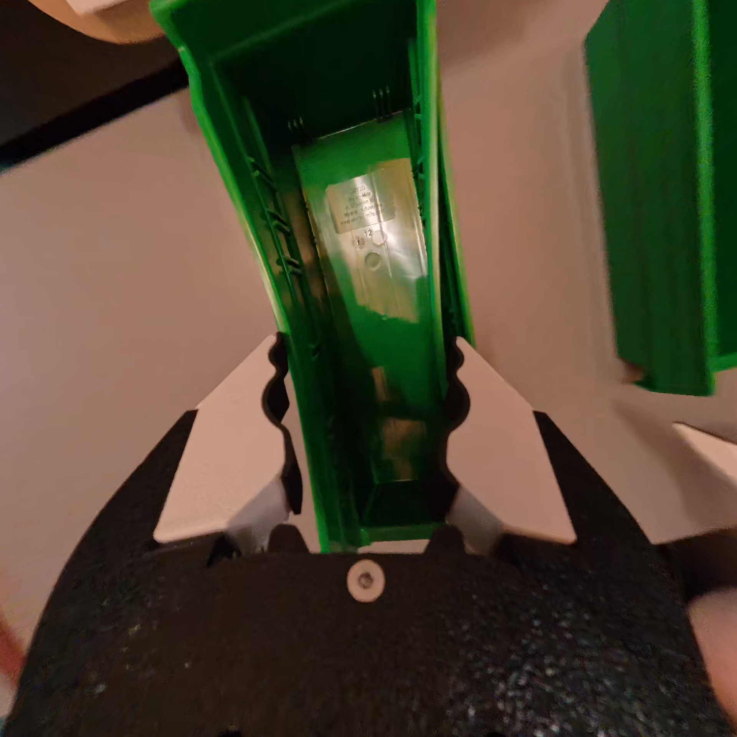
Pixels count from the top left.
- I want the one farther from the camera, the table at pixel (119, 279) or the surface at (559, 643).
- Probably the table at pixel (119, 279).
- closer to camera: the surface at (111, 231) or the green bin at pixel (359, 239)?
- I'd say the green bin at pixel (359, 239).
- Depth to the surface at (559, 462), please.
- The depth is 3.0 in.
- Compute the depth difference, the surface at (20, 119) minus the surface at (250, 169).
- It's 5.1 in farther away.
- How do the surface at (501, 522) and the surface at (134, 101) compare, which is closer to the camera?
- The surface at (501, 522) sits closer.
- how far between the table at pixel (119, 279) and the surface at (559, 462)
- Roughly 15.2 in in a straight line.
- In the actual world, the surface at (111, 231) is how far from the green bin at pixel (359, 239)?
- approx 10.3 in
